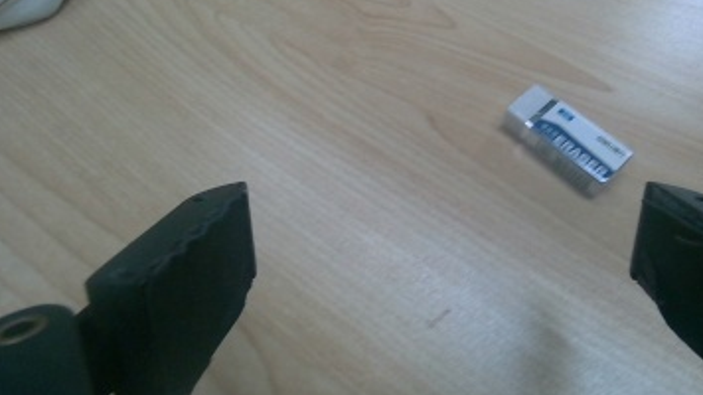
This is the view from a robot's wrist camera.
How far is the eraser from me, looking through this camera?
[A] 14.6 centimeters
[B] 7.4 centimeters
[A]
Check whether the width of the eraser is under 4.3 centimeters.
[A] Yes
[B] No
[A]
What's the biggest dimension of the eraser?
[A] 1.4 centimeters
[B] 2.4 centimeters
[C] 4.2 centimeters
[C]
